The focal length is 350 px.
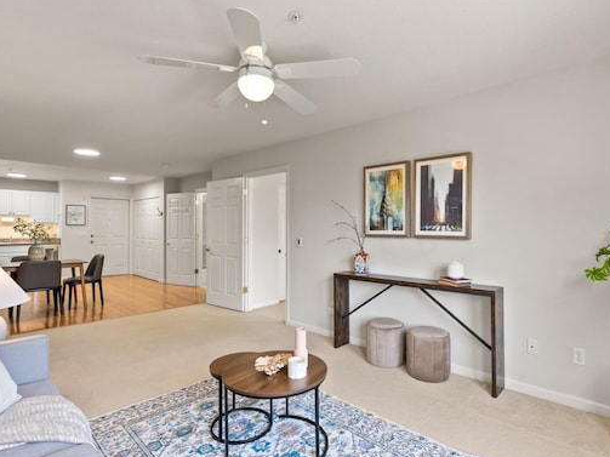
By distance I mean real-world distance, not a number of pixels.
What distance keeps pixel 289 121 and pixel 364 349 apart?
98.8 inches

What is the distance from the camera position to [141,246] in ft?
29.6

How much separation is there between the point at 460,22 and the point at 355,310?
8.94 ft

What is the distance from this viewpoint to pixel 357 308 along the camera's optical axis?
364cm

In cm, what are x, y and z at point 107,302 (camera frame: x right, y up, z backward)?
(-329, -124, -598)

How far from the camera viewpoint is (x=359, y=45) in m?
2.17

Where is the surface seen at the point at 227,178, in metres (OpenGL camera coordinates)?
(-1.20, 0.77, -5.56)

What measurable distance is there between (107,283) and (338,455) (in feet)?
25.3

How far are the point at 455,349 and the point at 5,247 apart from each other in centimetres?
904

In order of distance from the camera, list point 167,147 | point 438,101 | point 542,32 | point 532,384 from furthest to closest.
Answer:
1. point 167,147
2. point 438,101
3. point 532,384
4. point 542,32

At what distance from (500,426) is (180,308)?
4.65m

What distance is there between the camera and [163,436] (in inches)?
82.3

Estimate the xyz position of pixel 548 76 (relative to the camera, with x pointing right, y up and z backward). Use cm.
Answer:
(179, 111, -247)

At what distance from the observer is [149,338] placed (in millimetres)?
3998

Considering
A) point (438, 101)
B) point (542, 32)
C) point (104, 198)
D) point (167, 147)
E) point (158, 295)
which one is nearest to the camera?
point (542, 32)

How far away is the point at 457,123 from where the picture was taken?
2951 millimetres

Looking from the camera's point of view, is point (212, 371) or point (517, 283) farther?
point (517, 283)

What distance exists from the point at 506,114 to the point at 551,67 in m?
0.41

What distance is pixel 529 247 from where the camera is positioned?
101 inches

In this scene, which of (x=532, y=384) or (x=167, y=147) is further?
(x=167, y=147)

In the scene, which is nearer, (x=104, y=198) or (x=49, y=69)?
(x=49, y=69)

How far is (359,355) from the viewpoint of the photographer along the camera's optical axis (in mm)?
3391

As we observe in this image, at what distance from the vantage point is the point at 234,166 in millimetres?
5443
